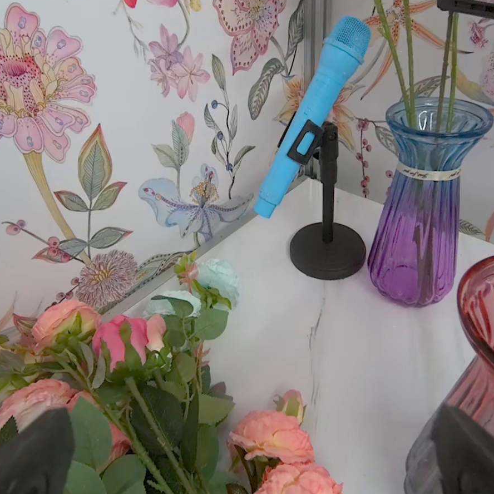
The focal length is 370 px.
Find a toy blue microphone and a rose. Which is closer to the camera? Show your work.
Toy blue microphone: pixel (346, 45), depth: about 39.8 cm
Rose: pixel (268, 432), depth: about 30.0 cm
Comparison: 30.0 < 39.8
Closer to the camera: rose
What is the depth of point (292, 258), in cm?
55.5
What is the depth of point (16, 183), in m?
0.395
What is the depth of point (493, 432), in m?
0.212
